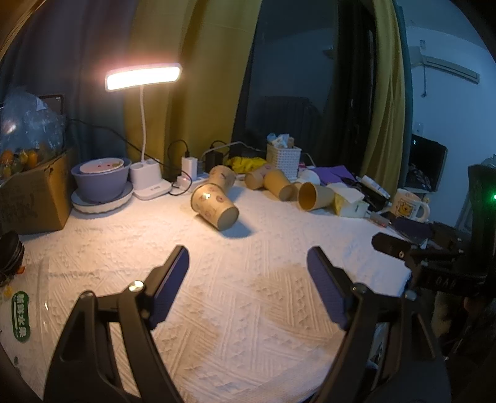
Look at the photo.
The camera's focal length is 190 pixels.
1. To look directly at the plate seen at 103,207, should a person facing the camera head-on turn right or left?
Right
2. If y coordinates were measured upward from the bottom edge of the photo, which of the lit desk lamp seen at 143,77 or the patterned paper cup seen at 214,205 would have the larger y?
The lit desk lamp
